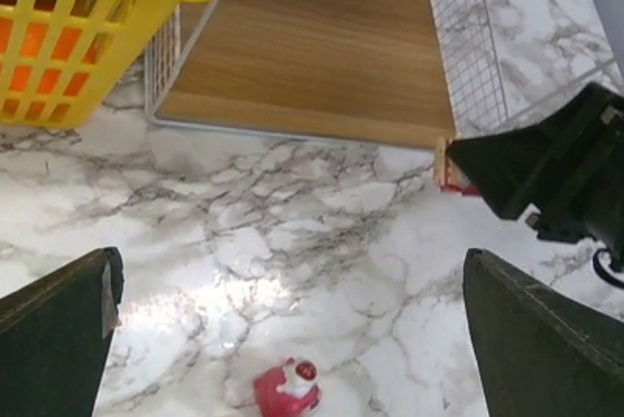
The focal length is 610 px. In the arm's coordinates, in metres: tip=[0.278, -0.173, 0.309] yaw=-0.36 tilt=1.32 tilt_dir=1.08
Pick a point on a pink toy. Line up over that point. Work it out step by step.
Pink toy: at (286, 389)
Going straight down, the gripper lands at: (93, 381)
Error right in the image ≈ 0.111 m
Error up in the image ≈ -0.004 m
Image right, in the arm's axes = (cos(yaw), sin(yaw)) = (cos(-0.36), sin(-0.36)) = (0.936, -0.352)
Image up, in the arm's axes = (-sin(yaw), cos(yaw)) = (0.352, 0.936)
Move = error right * image right + error up * image up = 0.111 * (0.936, -0.352) + (-0.004) * (0.352, 0.936) = (0.102, -0.043) m
Target = tip + move = (0.278, -0.173) + (0.102, -0.043) = (0.380, -0.216) m
Distance to move = sqrt(0.102^2 + (-0.043)^2) = 0.111 m
Lined up before moving (within 0.02 m)? 0.111 >= 0.02, so no
